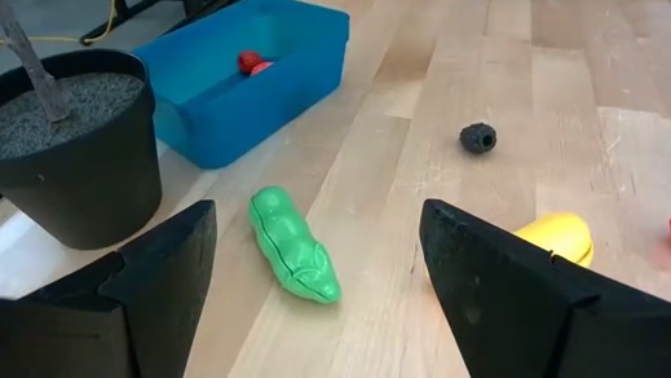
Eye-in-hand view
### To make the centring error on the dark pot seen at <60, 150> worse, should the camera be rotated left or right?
right

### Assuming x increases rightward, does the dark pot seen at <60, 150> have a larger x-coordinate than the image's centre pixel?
no

